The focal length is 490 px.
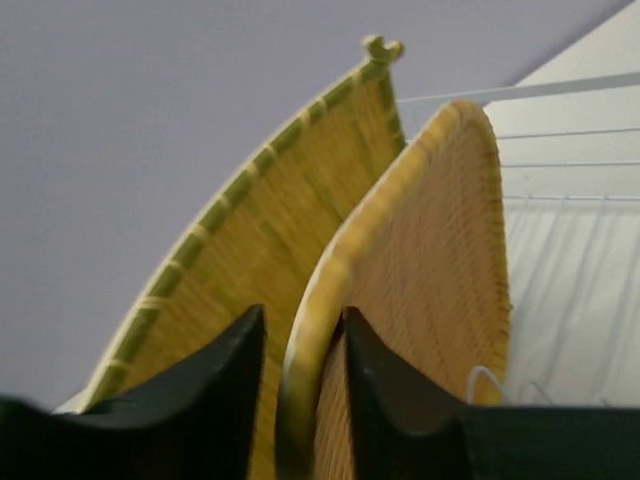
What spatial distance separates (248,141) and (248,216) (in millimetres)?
330

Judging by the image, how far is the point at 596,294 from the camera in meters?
0.354

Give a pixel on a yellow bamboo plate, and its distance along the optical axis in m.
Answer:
(255, 223), 0.199 m

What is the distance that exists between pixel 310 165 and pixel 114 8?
1.017 ft

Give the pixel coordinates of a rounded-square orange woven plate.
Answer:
(425, 270)

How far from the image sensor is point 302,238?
8.45 inches

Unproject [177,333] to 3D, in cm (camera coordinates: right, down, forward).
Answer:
(-5.1, 3.3, 17.4)

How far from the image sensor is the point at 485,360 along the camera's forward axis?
29.2 centimetres

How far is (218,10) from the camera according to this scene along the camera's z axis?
0.452 metres

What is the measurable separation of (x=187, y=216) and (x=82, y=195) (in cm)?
10.1

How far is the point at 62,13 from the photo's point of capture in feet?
1.341

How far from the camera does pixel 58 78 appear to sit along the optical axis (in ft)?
1.397

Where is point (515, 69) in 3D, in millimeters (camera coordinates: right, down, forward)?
(238, -206, 602)

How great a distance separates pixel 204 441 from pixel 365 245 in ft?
0.269

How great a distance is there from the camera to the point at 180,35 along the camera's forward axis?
0.449 m

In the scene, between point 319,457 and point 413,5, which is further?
point 413,5

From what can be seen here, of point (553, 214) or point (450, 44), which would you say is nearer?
point (553, 214)

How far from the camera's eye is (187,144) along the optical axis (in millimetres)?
489

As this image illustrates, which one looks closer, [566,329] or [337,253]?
[337,253]
